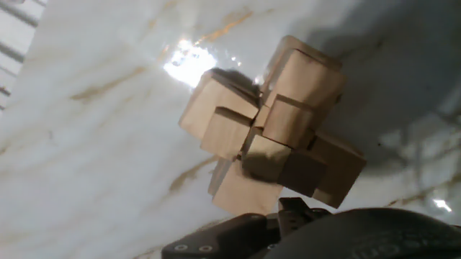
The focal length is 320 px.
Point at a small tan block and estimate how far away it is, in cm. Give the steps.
Position in the image: (229, 125)
Opposite edges: (217, 154), (235, 112)
Size in pixels = √((235 - 217)² + (154 - 112)²) = 46 px
Actual size ≈ 3.7 cm
Distance from the camera = focal length · actual size / size in pixels = 320 · 3.7 / 46 = 25.7 cm
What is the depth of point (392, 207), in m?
0.400
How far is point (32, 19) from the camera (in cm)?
35.8
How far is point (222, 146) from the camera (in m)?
0.257
